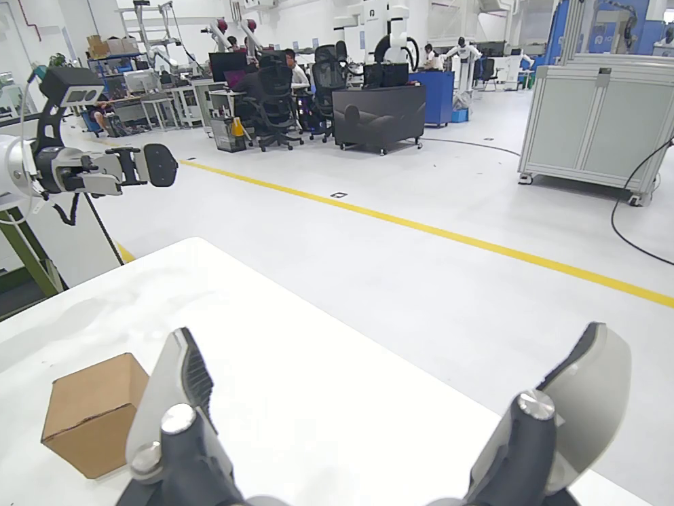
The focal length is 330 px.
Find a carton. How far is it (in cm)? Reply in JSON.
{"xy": [93, 414], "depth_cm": 28.8}
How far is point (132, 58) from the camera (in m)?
2.831
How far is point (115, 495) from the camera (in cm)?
30.8
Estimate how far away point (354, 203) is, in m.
2.418
